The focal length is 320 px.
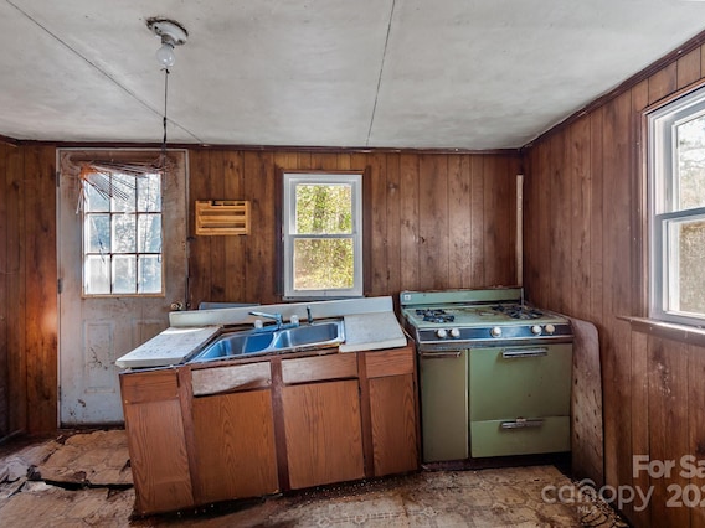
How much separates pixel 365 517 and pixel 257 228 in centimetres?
212

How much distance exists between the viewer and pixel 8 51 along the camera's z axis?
1.49 m

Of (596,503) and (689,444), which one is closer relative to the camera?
(689,444)

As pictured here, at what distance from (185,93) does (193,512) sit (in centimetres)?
230

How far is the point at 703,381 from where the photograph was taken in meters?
1.27

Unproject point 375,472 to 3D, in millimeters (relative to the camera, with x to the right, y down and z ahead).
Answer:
(141, 1239, 1893)

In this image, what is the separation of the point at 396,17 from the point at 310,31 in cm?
35

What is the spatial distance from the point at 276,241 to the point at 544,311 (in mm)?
2192

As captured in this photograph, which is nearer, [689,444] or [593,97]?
[689,444]

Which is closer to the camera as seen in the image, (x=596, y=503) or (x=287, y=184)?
(x=596, y=503)

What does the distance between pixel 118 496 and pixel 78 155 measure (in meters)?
2.48

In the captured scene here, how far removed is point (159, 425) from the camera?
1.69 m

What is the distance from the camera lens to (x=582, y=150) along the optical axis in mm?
1976

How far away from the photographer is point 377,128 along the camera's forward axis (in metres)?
2.32

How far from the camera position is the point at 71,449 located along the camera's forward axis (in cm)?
237

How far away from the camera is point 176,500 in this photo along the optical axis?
1717mm

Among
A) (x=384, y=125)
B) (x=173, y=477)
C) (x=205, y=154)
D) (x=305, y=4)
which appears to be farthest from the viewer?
(x=205, y=154)

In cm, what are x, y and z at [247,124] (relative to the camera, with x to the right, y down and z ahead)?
(-73, -97, 226)

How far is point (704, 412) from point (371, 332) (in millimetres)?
1555

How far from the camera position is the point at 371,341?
1902 millimetres

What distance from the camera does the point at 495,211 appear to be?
279cm

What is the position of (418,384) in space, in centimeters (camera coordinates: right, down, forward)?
(42, 76, 199)

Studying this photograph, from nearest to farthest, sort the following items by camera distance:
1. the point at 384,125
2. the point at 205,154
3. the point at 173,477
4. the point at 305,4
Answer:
the point at 305,4 < the point at 173,477 < the point at 384,125 < the point at 205,154
